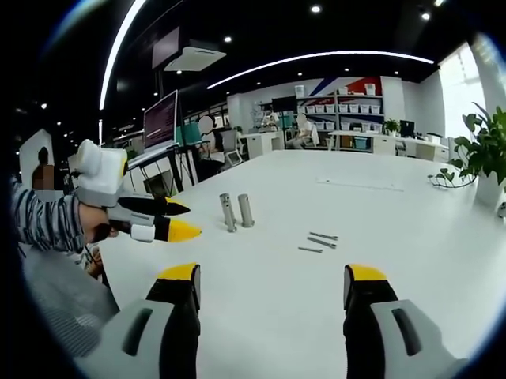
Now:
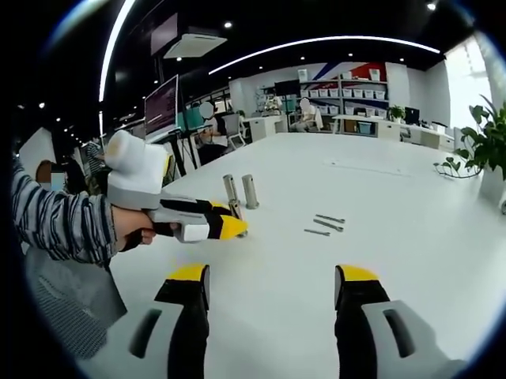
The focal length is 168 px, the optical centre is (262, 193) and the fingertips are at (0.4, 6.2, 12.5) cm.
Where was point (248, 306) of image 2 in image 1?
[242, 319]
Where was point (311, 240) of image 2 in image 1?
[305, 257]
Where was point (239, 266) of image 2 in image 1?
[235, 281]
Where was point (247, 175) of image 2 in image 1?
[243, 195]
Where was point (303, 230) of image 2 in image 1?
[297, 248]
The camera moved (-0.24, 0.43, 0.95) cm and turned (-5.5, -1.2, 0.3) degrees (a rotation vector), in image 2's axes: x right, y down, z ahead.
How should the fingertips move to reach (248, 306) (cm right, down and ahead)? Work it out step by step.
In image 1: (242, 319)
Lens distortion: too large to triangulate
Depth by eye ≈ 15.0 cm
Right of the camera ≈ -1.5 cm
Down from the camera ≈ 12.2 cm
From the fingertips = (right, down, depth) - fingertips = (-1.5, 12.2, 15.0) - (0.4, 6.2, 12.5) = (-1.9, 6.0, 2.5) cm
Between the fingers? no
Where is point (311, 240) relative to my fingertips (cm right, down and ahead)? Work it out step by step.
In image 1: (305, 257)
Lens distortion: small
Without the rotation = (305, 257) rotated by (5.5, 1.2, -0.3) degrees = (308, 239)
Shift in x = 308 - 311 = -3 px, too small to triangulate
Depth by eye ≈ 22.8 cm
Right of the camera ≈ 7.0 cm
Down from the camera ≈ 6.7 cm
From the fingertips = (right, down, depth) - fingertips = (7.0, 6.7, 22.8) - (0.4, 6.2, 12.5) = (6.6, 0.5, 10.3) cm
Between the fingers? no
